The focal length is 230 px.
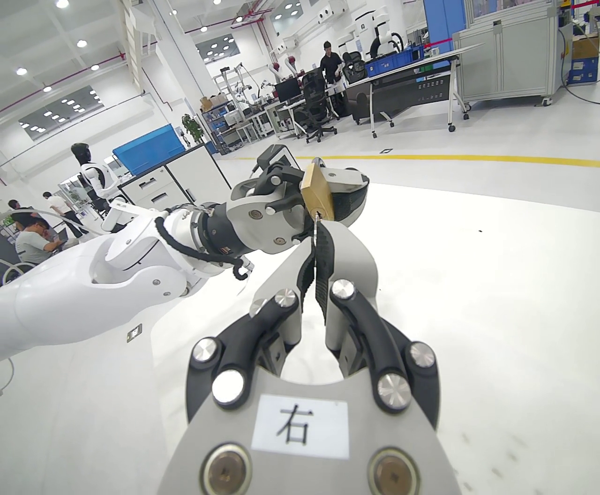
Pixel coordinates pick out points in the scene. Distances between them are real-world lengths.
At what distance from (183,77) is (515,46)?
5828 mm

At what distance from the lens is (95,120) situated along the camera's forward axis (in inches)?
195.17

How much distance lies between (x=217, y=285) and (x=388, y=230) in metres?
0.38

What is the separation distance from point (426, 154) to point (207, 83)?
531.7 centimetres

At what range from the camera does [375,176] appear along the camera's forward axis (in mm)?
2312

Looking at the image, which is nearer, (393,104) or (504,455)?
(504,455)

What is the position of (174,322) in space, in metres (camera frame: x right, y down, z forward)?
(-0.269, 0.188, 0.464)

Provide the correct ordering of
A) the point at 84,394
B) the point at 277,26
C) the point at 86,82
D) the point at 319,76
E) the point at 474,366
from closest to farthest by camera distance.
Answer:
the point at 474,366, the point at 84,394, the point at 319,76, the point at 86,82, the point at 277,26

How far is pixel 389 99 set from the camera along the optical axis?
3072mm

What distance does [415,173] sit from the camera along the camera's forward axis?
203.8 cm

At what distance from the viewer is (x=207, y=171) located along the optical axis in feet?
7.07

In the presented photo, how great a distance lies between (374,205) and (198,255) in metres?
0.38

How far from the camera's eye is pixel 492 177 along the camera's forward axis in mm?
1568

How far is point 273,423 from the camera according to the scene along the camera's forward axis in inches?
1.95

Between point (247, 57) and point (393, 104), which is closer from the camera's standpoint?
point (393, 104)

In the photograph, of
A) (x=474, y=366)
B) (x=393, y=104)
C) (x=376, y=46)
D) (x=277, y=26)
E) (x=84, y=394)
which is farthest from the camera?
(x=277, y=26)

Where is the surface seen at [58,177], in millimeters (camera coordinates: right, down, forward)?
(-5528, -1263, 4656)

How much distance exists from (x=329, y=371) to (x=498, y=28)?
11.486 ft

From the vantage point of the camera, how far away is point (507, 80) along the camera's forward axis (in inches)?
89.08

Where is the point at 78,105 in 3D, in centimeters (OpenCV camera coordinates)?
(-531.5, -304.9, 485.5)

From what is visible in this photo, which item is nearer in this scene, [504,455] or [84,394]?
[504,455]

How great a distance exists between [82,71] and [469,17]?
7.55 m

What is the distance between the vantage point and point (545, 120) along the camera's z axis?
1.83 metres
